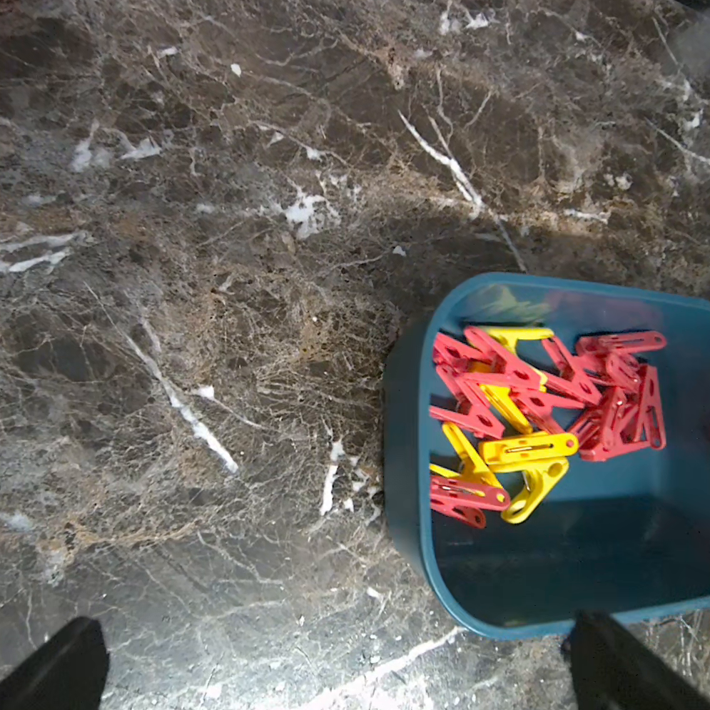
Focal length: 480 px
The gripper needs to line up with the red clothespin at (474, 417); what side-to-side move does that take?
8.5 cm to the right

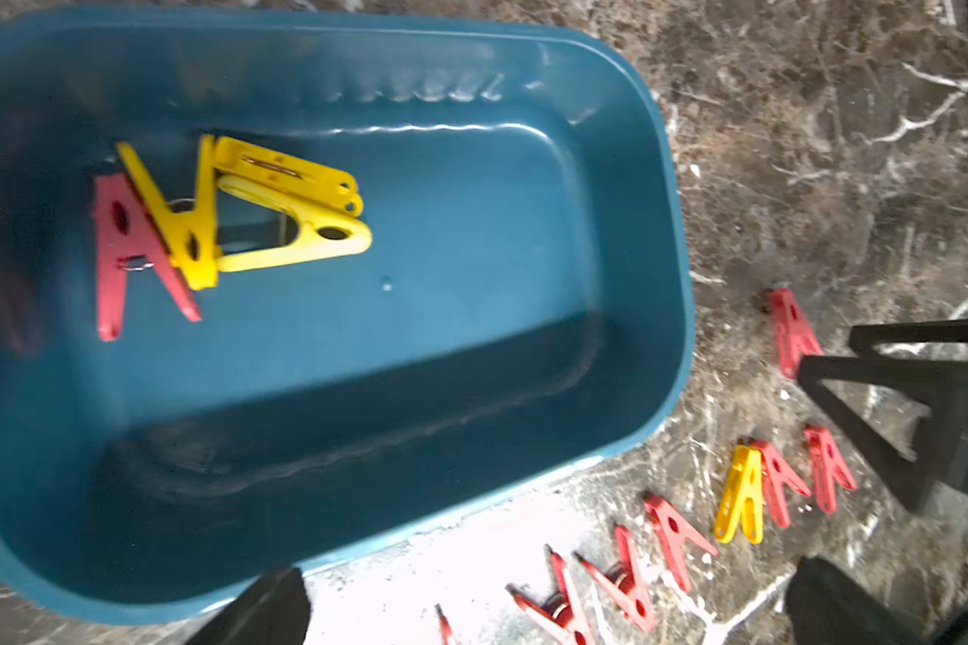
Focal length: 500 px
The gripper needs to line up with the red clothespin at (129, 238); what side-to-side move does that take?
15.1 cm to the left

